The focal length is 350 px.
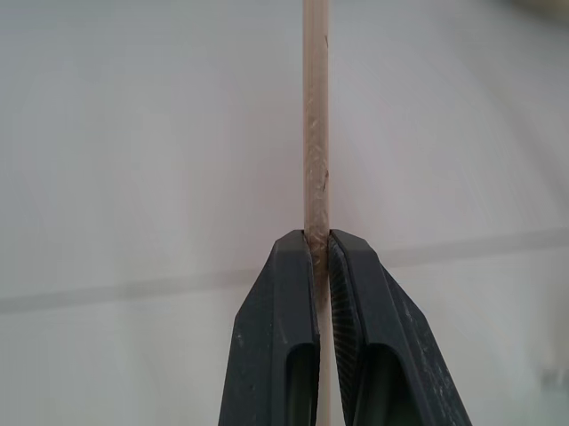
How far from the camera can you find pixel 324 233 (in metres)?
0.094

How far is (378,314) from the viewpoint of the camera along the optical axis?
0.210 feet

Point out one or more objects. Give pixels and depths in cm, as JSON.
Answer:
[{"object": "stick", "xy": [316, 115], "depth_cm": 9.4}]

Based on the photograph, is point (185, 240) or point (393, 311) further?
point (185, 240)

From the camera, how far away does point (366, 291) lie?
69mm

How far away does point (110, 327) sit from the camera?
16.0 centimetres

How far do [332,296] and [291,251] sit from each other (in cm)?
1.6

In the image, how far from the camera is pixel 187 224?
182mm

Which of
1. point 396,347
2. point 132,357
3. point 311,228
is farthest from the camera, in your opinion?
point 132,357

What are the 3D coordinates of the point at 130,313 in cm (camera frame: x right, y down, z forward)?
(-7.2, 4.6, 16.3)

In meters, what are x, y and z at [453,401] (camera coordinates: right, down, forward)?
(0.026, 0.029, 0.054)

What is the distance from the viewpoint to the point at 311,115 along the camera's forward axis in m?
0.094

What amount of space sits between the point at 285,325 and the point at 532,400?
0.168 m

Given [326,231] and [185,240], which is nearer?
[326,231]

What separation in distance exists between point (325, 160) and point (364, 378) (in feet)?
0.179

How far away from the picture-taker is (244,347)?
0.199 ft

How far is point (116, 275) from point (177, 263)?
0.029m

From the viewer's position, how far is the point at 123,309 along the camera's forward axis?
16.4 cm
